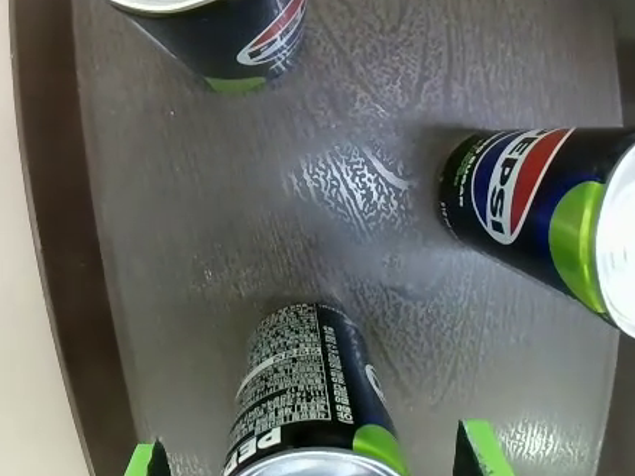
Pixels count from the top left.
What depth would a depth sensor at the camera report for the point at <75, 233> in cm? 20.3 centimeters
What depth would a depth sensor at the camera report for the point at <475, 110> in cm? 21.5 centimeters
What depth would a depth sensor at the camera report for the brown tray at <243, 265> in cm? 22.0 centimeters
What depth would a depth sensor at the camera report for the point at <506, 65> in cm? 21.3 centimeters
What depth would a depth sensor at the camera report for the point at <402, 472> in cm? 11.3 centimeters
